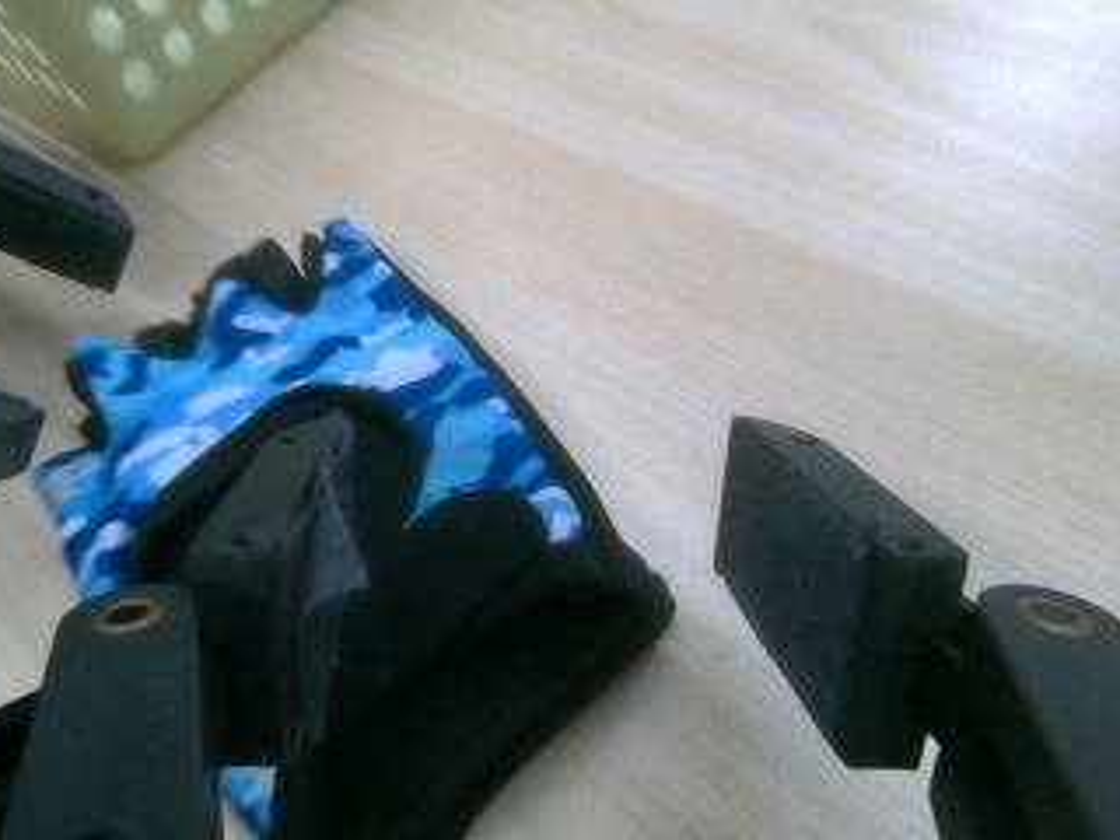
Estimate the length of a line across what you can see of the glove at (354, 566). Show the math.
Actual size ≈ 11.0 cm
Edge pixels: (176, 324), (508, 775)
Size in the image = sqrt((508 - 176)^2 + (775 - 324)^2) = 560 px
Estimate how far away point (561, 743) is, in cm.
12.8
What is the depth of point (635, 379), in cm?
16.0
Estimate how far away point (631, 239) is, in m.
0.177
